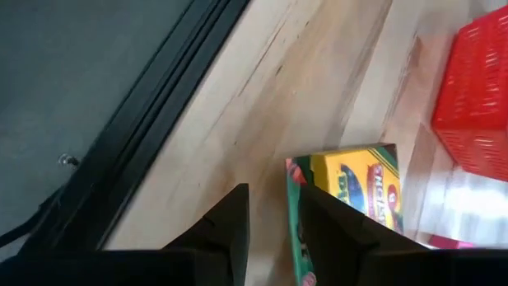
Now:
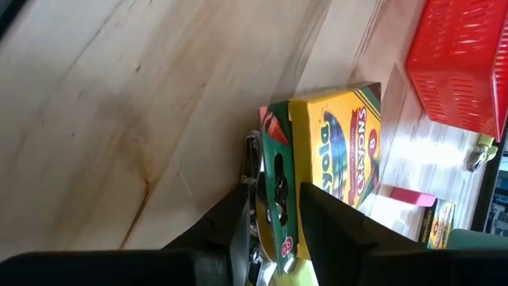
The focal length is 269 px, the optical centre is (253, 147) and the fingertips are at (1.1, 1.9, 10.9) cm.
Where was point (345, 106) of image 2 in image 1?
[361, 162]
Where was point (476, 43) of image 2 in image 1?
[492, 106]
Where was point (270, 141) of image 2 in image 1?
[294, 186]
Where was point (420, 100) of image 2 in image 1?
[449, 152]
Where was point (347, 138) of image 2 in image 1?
[365, 189]
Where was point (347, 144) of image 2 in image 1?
[364, 194]
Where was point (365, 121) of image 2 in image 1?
[382, 176]
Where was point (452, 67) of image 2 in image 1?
[474, 126]
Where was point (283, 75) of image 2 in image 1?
[326, 139]
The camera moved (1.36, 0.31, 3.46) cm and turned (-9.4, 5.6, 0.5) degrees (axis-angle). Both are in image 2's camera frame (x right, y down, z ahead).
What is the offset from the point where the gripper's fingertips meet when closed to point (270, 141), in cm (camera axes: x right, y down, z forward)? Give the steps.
In image 1: (294, 186)
Lens distortion: small
Without the rotation = (294, 186) rotated by (9.4, -5.6, -0.5) degrees = (267, 141)
Disparity in x = 267 − 270 = -3 px, too small to triangulate
Depth ≈ 9.7 cm
Right of the camera = (x − centre x) × depth / focal length = (270 − 253) × 9.7 / 269 = 0.6 cm
Down from the camera = (y − centre y) × depth / focal length = (141 − 147) × 9.7 / 269 = -0.2 cm
From the fingertips = (right, down, depth) − fingertips = (0.6, -0.2, 9.7) − (1.1, 1.9, 10.9) = (-0.5, -2.1, -1.2) cm
Would closing now pinch that exact spot? no
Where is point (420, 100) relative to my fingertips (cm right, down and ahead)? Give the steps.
In image 1: (449, 152)
Lens distortion: small
Without the rotation = (449, 152) rotated by (9.4, -5.6, -0.5) degrees = (413, 107)
Disparity in x = 413 − 420 = -7 px, too small to triangulate
Depth ≈ 25.4 cm
Right of the camera ≈ 15.9 cm
Down from the camera ≈ -4.6 cm
From the fingertips = (right, down, depth) − fingertips = (15.9, -4.6, 25.4) − (1.1, 1.9, 10.9) = (14.8, -6.5, 14.5) cm
Would closing now pinch that exact spot? no
